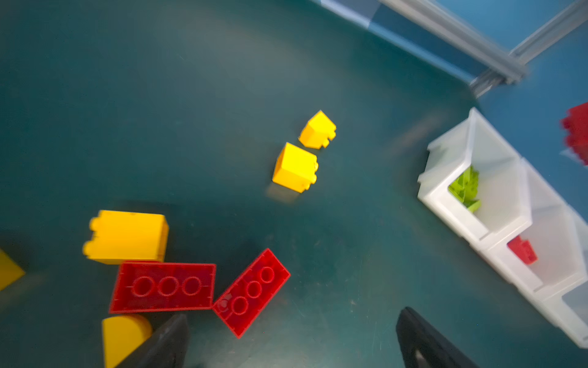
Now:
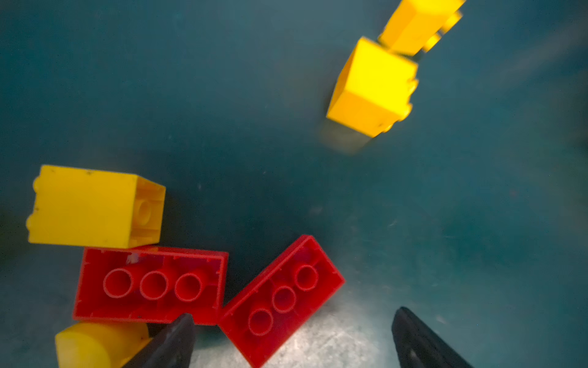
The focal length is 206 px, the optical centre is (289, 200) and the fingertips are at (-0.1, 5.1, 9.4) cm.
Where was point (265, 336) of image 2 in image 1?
[243, 315]
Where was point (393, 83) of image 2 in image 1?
[306, 165]
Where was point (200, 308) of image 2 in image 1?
[199, 299]
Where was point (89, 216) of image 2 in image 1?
[131, 240]
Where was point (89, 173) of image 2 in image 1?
[133, 214]
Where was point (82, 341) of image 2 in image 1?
[123, 323]
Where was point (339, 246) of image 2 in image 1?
[285, 259]
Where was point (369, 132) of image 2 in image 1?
[298, 190]
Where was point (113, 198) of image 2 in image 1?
[147, 229]
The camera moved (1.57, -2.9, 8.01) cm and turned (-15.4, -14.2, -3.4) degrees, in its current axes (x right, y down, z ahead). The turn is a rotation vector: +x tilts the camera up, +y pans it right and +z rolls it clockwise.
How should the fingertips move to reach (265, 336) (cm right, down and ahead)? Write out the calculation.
In image 1: (243, 315)
Lens distortion: small
Without the rotation = (243, 315) rotated by (15.4, 14.2, 3.4) degrees = (293, 247)
Disparity in y = 247 - 336 = -89 px
Pixels from centre = 247 - 200 = 47 px
Depth = (focal length × move down - pixels from centre × move ahead) / disparity = (206 × (-2.9) - 47 × 8.01) / (-89) = (-597.4 - 376.47) / (-89) = -973.87 / (-89) = 10.9 cm
Right of the camera ≈ -1.2 cm
Down from the camera ≈ 6.7 cm
Offset = (right, down, depth) - fingertips = (-1.2, 6.7, 10.9) - (-0.1, 5.1, 9.4) = (-1.1, 1.6, 1.5) cm
Between the fingers? no
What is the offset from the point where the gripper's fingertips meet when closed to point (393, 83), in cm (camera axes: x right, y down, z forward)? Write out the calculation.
In image 1: (306, 165)
Lens distortion: small
Without the rotation = (306, 165) rotated by (15.4, 14.2, 3.4) degrees = (368, 102)
Disparity in x = 368 - 393 = -25 px
Pixels from centre = 368 - 289 = 79 px
Depth = (focal length × move right - pixels from centre × move ahead) / disparity = (206 × 1.57 - 79 × 8.01) / (-25) = (323.42 - 632.79) / (-25) = -309.37 / (-25) = 12.4 cm
Right of the camera ≈ 6.3 cm
Down from the camera ≈ -6.6 cm
Offset = (right, down, depth) - fingertips = (6.3, -6.6, 12.4) - (-0.1, 5.1, 9.4) = (6.4, -11.7, 3.0) cm
Between the fingers? no
